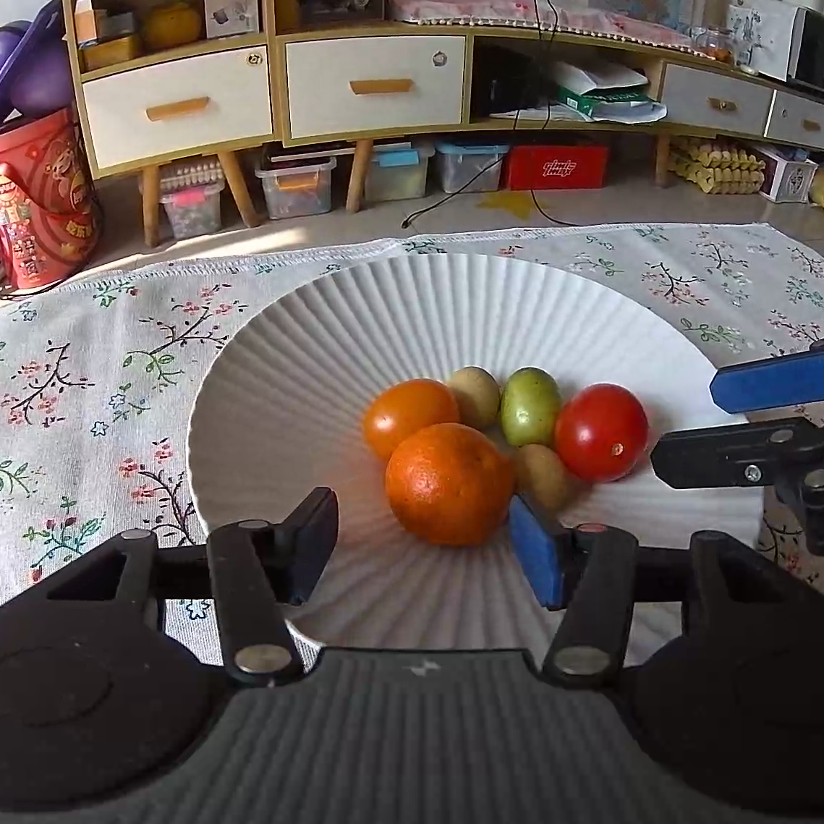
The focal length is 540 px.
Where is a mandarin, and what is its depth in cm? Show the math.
Position in the image: (449, 485)
Edges: (427, 542), (468, 426)
Size in pixels = √((468 − 427)² + (542 − 426)²) = 123 px
True size ≈ 4.0 cm
Distance from the camera = focal length × true size / size in pixels = 540 × 4.0 / 123 = 17.6 cm
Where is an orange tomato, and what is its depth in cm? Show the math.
Position in the image: (410, 415)
Edges: (364, 440), (451, 389)
Size in pixels = √((451 − 364)² + (440 − 389)²) = 101 px
True size ≈ 3.7 cm
Distance from the camera = focal length × true size / size in pixels = 540 × 3.7 / 101 = 19.8 cm
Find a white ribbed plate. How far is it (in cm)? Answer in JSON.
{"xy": [309, 347], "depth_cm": 22.3}
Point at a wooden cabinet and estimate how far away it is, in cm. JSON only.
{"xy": [367, 78], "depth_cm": 91.5}
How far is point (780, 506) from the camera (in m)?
0.201
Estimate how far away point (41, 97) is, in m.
0.733
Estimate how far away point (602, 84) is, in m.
1.093
